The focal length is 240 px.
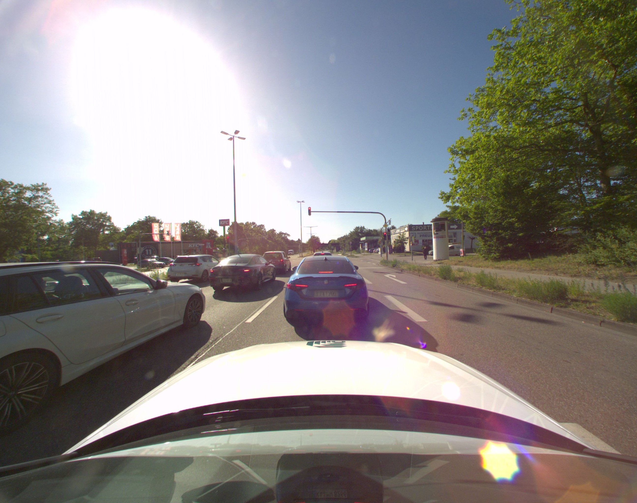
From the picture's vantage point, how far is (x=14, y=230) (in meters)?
19.7

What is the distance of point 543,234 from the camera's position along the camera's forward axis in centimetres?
1362

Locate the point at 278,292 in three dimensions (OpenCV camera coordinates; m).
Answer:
(-1.64, 1.55, 8.75)

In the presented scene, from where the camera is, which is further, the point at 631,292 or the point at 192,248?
the point at 192,248

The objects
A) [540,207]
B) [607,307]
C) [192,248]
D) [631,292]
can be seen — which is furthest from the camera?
[192,248]

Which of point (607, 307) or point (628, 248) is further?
point (628, 248)

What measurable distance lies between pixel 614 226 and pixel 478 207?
22.7 feet

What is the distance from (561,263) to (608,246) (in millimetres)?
1726

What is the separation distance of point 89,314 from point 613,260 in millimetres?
15094

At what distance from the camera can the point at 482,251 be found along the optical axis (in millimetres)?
16058

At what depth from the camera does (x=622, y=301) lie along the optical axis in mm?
4514

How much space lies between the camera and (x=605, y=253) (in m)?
9.20

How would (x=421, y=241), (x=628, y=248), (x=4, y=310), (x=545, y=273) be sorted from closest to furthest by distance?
1. (x=4, y=310)
2. (x=628, y=248)
3. (x=545, y=273)
4. (x=421, y=241)

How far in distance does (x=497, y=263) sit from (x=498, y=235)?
1.64 metres

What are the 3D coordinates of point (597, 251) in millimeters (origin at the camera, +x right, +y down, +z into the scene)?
(11028, 42, 9579)

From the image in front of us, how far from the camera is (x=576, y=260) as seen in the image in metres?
10.4

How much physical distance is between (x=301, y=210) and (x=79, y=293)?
2317 inches

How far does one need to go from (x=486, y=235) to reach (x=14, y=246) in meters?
37.0

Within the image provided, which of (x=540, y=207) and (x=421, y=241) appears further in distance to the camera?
(x=421, y=241)

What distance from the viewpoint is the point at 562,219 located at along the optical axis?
424 inches

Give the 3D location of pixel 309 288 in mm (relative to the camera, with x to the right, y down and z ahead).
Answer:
(-264, 752, 4745)

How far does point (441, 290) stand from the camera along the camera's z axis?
913cm

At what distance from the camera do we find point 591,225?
33.0 feet
